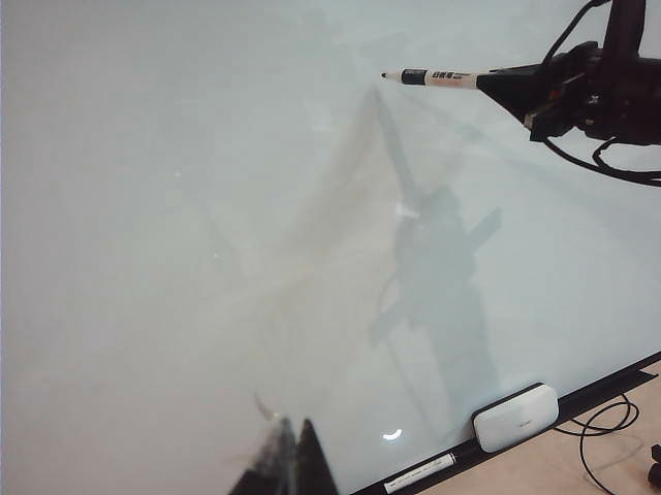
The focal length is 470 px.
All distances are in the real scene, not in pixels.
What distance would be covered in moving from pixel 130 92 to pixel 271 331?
11.78 inches

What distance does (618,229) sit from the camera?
2.176 ft

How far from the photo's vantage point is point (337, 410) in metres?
0.621

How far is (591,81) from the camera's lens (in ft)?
1.119

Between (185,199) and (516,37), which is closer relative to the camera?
(185,199)

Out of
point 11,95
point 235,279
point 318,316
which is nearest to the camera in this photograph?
point 11,95

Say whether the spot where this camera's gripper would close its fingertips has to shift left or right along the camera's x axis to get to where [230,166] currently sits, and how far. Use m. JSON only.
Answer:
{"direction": "left", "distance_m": 0.107}

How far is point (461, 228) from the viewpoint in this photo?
0.595m

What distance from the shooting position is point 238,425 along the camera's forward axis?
0.587m

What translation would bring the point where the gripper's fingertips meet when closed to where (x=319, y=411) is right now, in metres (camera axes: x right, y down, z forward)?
(-0.017, 0.176, 0.519)

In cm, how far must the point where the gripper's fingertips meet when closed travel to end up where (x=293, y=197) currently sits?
44.5

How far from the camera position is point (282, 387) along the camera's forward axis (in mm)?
589

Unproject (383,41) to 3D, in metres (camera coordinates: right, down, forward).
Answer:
(0.048, -0.224, 0.508)

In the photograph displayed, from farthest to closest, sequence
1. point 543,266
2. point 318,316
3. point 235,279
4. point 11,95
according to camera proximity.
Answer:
point 543,266
point 318,316
point 235,279
point 11,95

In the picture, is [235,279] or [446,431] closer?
[235,279]

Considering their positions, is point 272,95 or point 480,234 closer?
point 272,95

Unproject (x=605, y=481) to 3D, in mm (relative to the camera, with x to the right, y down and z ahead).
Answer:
(741, 648, 1306)

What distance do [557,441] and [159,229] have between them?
1451 millimetres

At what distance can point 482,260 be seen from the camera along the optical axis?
0.617 metres

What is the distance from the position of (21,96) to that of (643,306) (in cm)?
84.2

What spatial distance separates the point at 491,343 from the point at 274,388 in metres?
0.305

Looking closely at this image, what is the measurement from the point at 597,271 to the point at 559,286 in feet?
0.210

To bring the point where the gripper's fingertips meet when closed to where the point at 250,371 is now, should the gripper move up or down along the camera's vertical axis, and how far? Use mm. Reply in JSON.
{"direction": "down", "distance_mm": 112}

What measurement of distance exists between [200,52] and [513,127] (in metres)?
0.370

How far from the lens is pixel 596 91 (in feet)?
1.116

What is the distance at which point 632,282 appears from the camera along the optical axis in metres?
0.697

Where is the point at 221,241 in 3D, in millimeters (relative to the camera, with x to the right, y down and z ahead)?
(-131, -8, 520)
